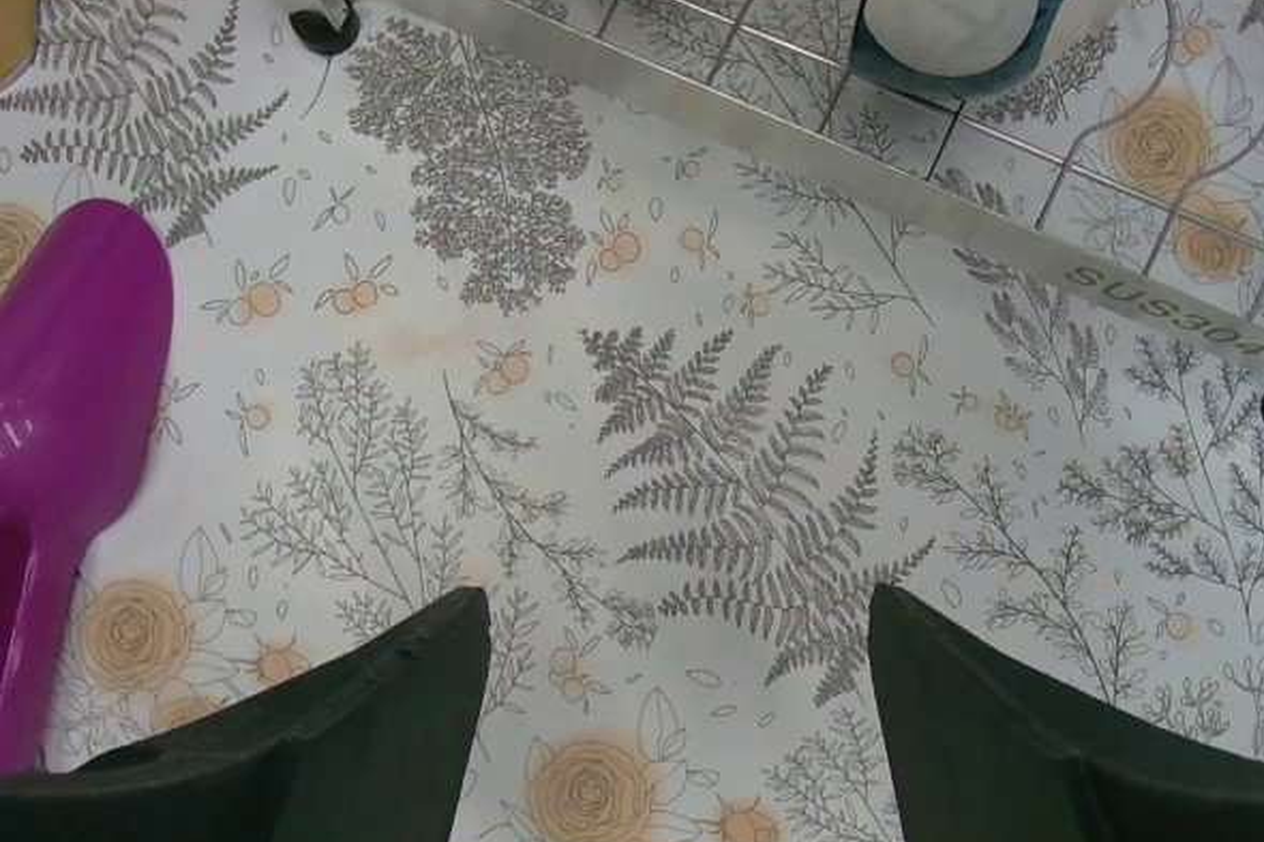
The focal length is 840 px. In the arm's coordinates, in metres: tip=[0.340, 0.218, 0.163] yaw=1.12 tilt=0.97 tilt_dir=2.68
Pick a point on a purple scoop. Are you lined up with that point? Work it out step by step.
Purple scoop: pixel (88, 305)
Spot straight below the gripper: (676, 594)
Gap right in the picture: about -0.199 m
Gap up in the picture: about 0.097 m
Picture right, in the arm's axes = (cos(yaw), sin(yaw)) = (cos(1.12), sin(1.12)) = (0.436, 0.900)
Picture up, in the arm's axes = (-sin(yaw), cos(yaw)) = (-0.900, 0.436)
Move = gap right * picture right + gap up * picture up = -0.199 * (0.436, 0.900) + 0.097 * (-0.900, 0.436) = (-0.174, -0.137) m
New position = tip + move = (0.340, 0.218) + (-0.174, -0.137) = (0.166, 0.081) m
Distance to move = sqrt((-0.174)^2 + (-0.137)^2) = 0.221 m
Lined up (within 0.02 m)? 0.221 >= 0.02, so no
